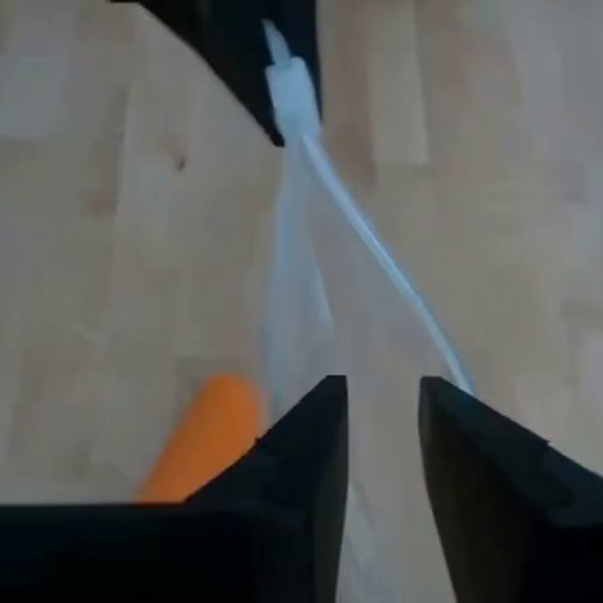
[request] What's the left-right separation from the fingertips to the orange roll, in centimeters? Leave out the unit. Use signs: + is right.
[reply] -7.4
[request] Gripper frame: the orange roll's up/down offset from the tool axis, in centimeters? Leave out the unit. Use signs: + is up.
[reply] -11.8
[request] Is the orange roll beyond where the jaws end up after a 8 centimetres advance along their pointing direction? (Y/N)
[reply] Y
